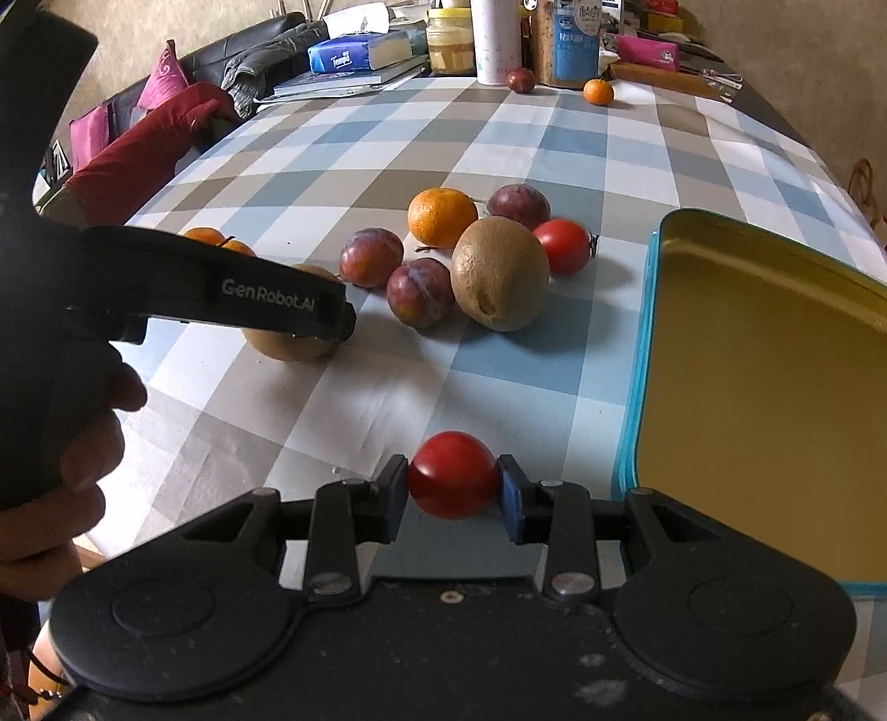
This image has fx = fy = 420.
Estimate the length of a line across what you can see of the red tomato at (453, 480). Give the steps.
True size ≈ 2.8 cm
Edge pixels: (453, 431), (453, 519)
Size in pixels = 519 - 431 = 88 px
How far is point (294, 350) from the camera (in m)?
0.197
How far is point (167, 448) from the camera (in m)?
0.193
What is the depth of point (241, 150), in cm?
44.7
